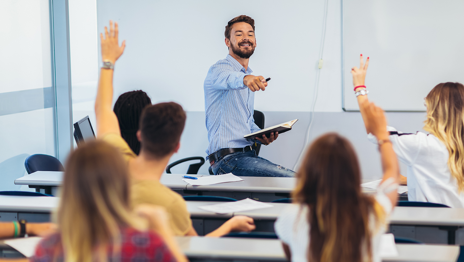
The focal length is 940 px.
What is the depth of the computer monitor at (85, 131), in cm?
510.6
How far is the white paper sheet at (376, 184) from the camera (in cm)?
490.4
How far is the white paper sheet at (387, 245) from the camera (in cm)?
398.5
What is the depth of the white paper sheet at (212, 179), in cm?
503.4
